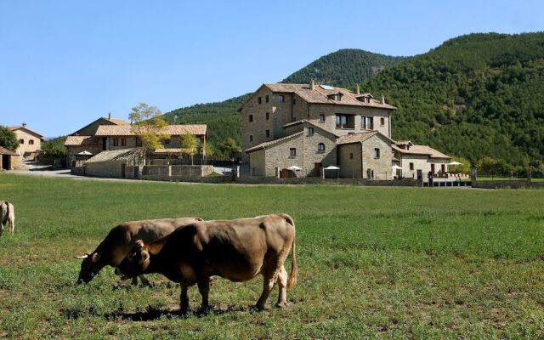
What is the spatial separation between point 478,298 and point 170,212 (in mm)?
22448

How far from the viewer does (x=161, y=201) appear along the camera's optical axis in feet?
127

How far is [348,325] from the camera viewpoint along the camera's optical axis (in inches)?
325

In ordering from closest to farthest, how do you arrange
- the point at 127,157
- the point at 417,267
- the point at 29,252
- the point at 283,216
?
1. the point at 283,216
2. the point at 417,267
3. the point at 29,252
4. the point at 127,157

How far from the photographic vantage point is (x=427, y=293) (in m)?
10.5

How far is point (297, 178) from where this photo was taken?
59906 millimetres

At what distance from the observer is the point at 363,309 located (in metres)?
9.37

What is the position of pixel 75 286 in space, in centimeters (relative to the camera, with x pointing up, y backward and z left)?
(-261, -1136, 442)

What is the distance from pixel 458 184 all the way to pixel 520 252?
152ft

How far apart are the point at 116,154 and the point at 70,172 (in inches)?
307

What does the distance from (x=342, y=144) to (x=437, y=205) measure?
115 ft

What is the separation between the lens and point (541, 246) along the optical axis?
15.7 meters

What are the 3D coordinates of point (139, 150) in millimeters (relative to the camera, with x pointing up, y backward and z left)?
(3065, -77562, 20278)

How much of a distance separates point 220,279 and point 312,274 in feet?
7.51

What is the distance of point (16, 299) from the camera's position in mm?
10422

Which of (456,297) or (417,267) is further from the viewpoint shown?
(417,267)

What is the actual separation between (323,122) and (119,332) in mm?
68178

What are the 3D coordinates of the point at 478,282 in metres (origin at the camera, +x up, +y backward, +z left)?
(-2.55, -11.44, -4.66)

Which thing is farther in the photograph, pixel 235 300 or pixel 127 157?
pixel 127 157

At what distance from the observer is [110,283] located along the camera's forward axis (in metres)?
11.9

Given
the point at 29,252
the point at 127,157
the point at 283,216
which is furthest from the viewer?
the point at 127,157

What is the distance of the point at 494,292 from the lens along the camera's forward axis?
10453 millimetres

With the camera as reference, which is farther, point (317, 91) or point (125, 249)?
point (317, 91)
